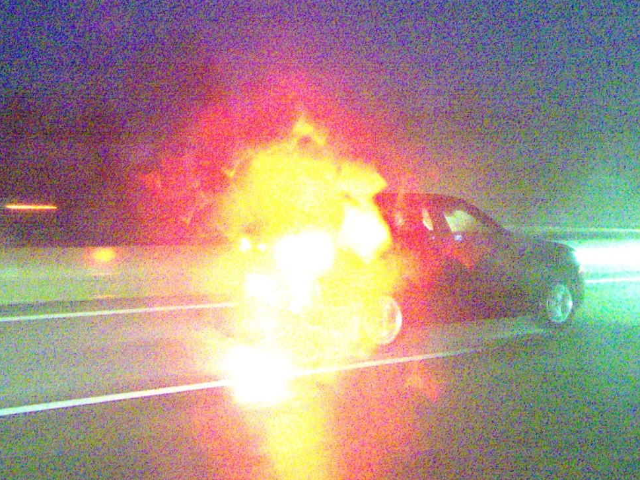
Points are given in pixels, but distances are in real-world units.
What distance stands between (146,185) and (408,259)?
2921 mm

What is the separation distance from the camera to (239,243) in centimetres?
592

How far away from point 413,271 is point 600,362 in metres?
1.97

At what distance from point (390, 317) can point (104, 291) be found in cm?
301

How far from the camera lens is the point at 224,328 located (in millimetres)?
5849

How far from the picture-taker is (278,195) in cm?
628

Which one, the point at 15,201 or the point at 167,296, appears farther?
the point at 15,201

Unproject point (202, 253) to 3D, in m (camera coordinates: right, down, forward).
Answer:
(-1.01, 0.11, 5.49)

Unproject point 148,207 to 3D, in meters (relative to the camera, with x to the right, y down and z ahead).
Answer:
(-1.46, -0.27, 5.43)

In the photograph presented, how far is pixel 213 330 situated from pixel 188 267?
0.63m

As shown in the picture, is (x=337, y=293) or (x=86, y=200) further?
(x=337, y=293)

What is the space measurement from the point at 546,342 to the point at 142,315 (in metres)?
4.40

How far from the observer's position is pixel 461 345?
719cm

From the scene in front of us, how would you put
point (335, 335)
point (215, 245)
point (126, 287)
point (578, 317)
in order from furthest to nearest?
point (578, 317) > point (335, 335) > point (215, 245) > point (126, 287)

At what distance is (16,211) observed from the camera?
3862 cm

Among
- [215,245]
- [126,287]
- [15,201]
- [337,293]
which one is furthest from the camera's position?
[15,201]

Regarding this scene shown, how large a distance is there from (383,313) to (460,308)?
1.13 m

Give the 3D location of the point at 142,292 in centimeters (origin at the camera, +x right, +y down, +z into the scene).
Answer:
(-149, 42, 539)

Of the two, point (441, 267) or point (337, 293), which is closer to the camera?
point (337, 293)

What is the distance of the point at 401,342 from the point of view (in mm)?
7034

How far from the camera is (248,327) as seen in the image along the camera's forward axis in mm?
5835

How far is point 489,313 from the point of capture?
909cm

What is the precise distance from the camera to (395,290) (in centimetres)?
688
